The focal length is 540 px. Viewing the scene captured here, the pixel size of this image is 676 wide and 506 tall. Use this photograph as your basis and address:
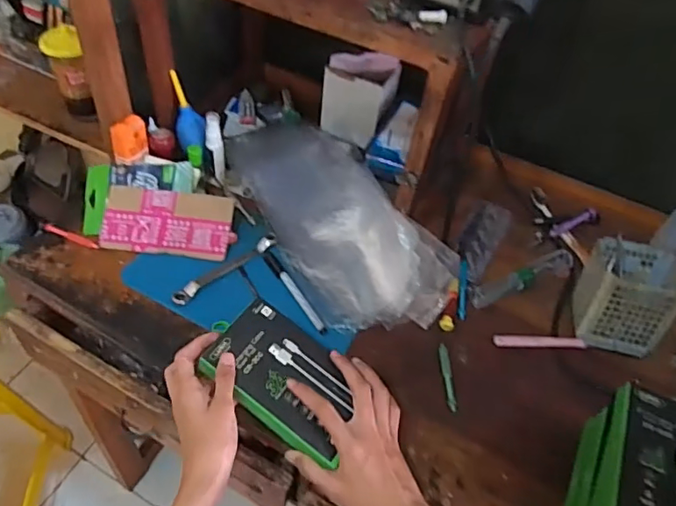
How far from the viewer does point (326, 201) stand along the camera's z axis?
0.763 meters

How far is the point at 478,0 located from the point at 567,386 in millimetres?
436

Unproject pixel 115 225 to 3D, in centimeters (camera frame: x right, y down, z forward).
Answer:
(-29.5, -3.7, 69.6)

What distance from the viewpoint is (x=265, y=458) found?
1.844ft

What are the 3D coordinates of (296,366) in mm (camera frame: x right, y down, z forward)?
(-39, 107, 509)

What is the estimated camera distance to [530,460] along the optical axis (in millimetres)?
580

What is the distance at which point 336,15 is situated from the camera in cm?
55.0

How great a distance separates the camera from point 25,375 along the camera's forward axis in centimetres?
128.3

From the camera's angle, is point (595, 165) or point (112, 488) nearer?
point (595, 165)

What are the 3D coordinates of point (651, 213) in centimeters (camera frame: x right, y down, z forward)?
(43.2, -5.5, 77.9)

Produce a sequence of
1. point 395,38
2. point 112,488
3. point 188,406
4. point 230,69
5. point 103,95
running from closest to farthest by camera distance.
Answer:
point 188,406, point 395,38, point 103,95, point 230,69, point 112,488

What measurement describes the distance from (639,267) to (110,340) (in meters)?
0.640

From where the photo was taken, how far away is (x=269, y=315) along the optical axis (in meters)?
0.530

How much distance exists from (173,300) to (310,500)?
10.83 inches

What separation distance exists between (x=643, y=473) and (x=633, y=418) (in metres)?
0.049

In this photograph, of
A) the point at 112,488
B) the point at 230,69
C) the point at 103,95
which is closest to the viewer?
the point at 103,95

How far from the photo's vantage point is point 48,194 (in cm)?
144.6

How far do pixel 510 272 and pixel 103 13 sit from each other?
0.595m

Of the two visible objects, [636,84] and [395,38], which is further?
[636,84]

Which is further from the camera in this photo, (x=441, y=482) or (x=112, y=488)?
(x=112, y=488)

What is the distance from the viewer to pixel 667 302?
0.610 m

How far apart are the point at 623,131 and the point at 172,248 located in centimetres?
64.7

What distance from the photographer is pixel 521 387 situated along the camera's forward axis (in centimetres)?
63.8
